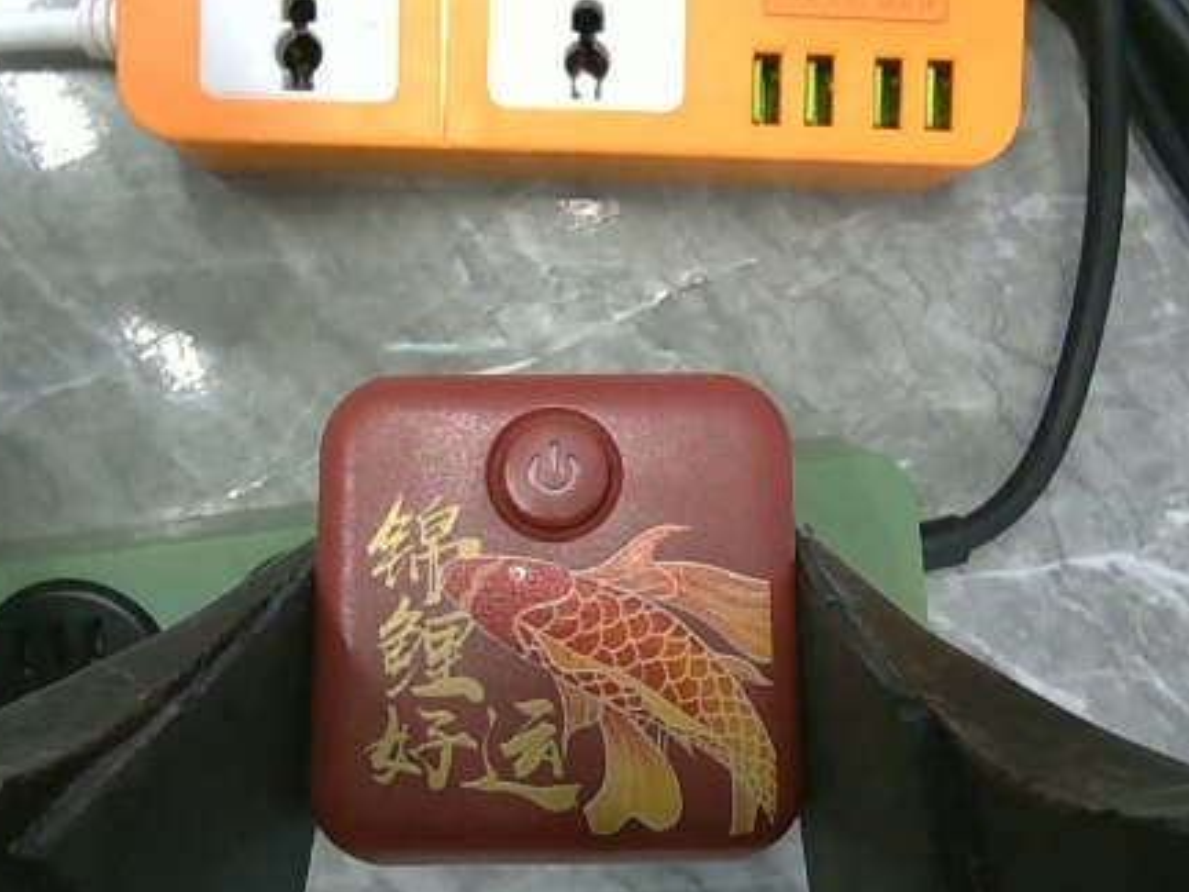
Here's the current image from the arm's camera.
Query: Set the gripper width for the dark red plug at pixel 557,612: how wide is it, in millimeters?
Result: 55
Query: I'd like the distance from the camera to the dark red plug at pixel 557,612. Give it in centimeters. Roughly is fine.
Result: 12
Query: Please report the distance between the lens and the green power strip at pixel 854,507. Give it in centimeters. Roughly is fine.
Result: 20
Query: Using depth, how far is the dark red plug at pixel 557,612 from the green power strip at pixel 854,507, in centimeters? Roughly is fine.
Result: 9
